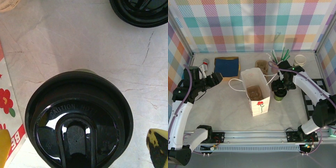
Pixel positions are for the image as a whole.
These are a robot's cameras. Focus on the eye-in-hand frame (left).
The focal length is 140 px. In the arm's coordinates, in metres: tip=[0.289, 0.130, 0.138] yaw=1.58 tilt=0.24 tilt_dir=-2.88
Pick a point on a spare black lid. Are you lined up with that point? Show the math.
Spare black lid: at (147, 10)
Going straight down, the gripper lands at: (78, 132)
Error right in the picture ~ 0.078 m
Error up in the picture ~ 0.101 m
Picture right, in the arm's axes = (cos(yaw), sin(yaw)) = (cos(1.58), sin(1.58)) = (-0.009, 1.000)
Picture up, in the arm's axes = (-sin(yaw), cos(yaw)) = (-1.000, -0.009)
Move = error right * picture right + error up * picture up = 0.078 * (-0.009, 1.000) + 0.101 * (-1.000, -0.009) = (-0.102, 0.077) m
Target = tip + move = (0.289, 0.130) + (-0.102, 0.077) = (0.187, 0.207) m
Length of the move = sqrt((-0.102)**2 + 0.077**2) = 0.128 m
Lined up (within 0.02 m)? 0.128 >= 0.02, so no
